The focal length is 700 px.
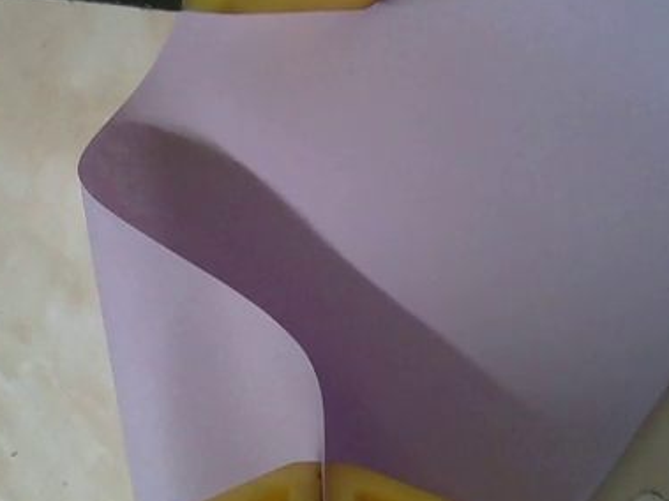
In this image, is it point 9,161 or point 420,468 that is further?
point 9,161

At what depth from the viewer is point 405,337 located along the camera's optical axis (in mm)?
101

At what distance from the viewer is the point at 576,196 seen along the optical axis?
3.55 inches

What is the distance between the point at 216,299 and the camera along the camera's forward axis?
4.59 inches

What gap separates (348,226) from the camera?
10.6cm

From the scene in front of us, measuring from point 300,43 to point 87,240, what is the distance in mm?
59

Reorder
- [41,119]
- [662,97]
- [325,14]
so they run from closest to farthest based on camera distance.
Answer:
1. [662,97]
2. [325,14]
3. [41,119]

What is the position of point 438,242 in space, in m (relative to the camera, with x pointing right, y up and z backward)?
(0.015, 0.001, -0.099)

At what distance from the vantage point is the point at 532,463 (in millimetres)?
93

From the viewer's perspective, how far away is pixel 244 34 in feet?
0.377

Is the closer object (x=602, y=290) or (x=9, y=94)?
(x=602, y=290)

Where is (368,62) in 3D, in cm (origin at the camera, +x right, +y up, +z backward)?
(0.5, 2.8, -10.4)

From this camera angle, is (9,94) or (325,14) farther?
(9,94)

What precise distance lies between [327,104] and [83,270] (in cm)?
6.2

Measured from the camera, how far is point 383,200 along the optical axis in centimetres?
10.3

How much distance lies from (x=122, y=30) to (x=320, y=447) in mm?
85

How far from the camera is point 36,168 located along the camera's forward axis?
143mm

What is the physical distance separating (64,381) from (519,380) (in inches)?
3.61

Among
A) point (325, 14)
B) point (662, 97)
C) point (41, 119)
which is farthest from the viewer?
point (41, 119)

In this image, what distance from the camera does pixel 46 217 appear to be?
0.141 m

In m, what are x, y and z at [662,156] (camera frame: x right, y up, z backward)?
(0.040, 0.012, -0.085)

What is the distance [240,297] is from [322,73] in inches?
1.51

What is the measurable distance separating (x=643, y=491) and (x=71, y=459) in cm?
10.5
